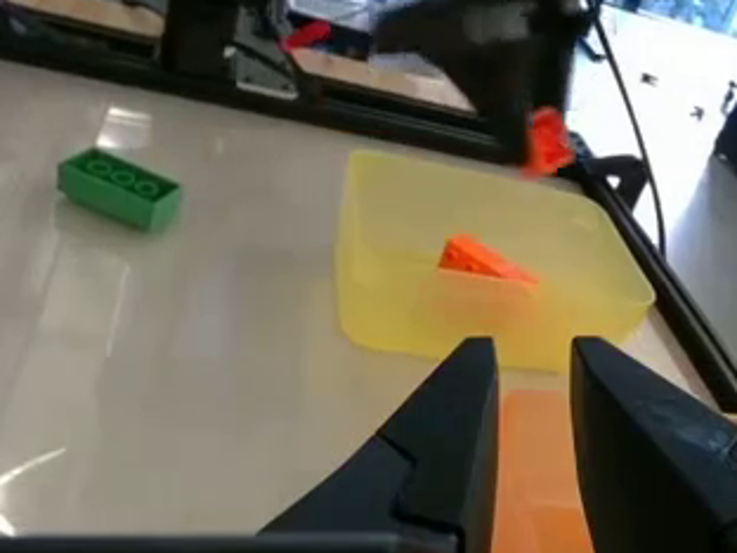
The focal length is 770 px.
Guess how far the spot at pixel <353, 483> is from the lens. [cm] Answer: Roughly 7 cm from the viewpoint.
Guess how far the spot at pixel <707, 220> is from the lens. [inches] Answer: About 112 in.
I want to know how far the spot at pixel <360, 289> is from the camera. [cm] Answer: I'd estimate 42 cm.
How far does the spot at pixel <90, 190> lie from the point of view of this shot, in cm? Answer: Close to 48 cm.
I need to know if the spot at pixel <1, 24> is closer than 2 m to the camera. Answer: Yes.
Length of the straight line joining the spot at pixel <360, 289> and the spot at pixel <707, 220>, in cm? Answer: 278 cm
